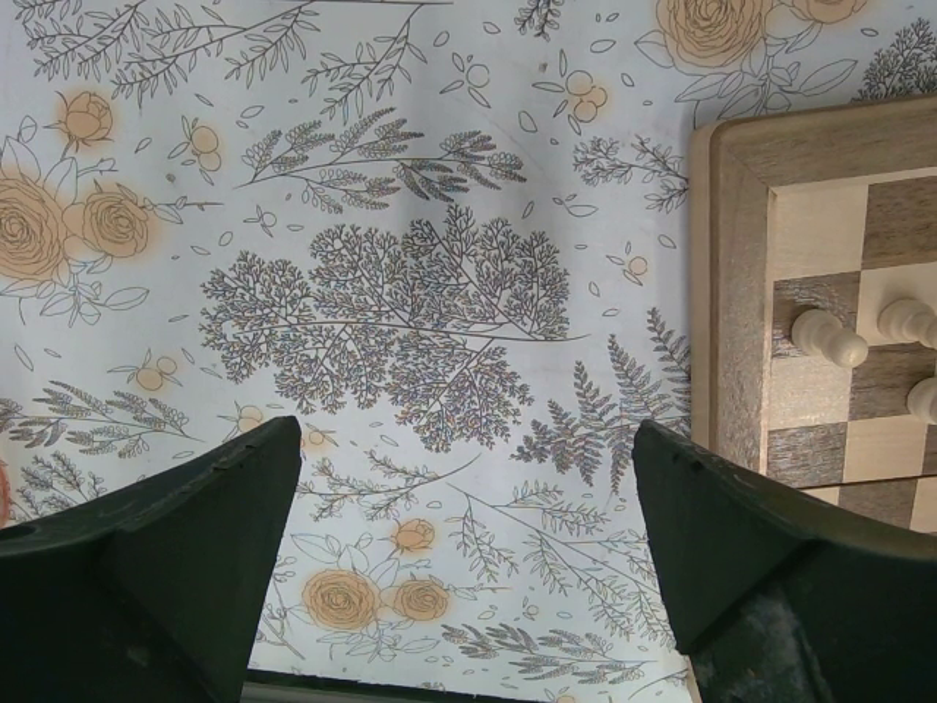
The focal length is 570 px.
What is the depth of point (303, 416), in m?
0.255
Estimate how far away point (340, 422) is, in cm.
25.5
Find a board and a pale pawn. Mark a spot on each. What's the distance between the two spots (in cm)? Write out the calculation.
Board: pixel (814, 204), depth ≈ 19.5 cm
Pale pawn: pixel (817, 333), depth ≈ 20.0 cm
Gap across the image ≈ 4.4 cm
Depth gap = 20.0 - 19.5 = 0.5 cm
Total distance = sqrt(gap across the image^2 + depth gap^2) = sqrt(4.4^2 + 0.5^2) = 4.4 cm
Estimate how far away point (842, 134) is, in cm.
18.7
